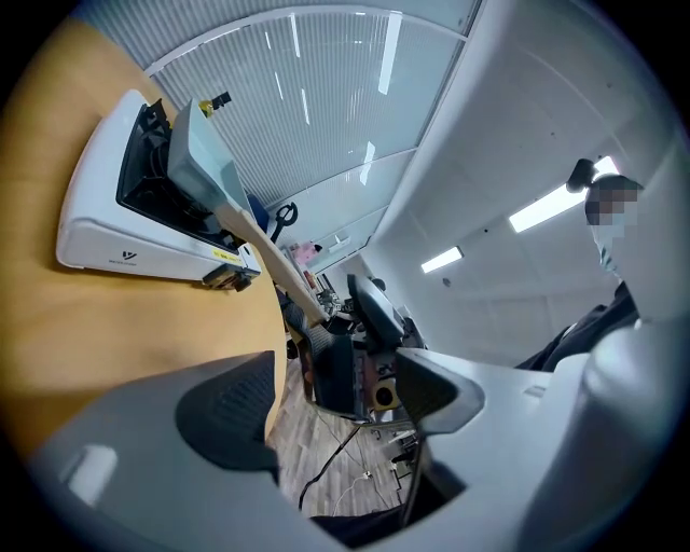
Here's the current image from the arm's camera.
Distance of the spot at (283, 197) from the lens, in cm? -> 116.0 cm
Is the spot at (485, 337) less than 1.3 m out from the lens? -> No
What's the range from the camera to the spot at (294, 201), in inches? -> 50.1 in
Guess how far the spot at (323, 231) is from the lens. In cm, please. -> 214.9 cm
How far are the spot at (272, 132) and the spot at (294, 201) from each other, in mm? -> 646 mm
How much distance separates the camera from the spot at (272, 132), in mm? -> 639 mm
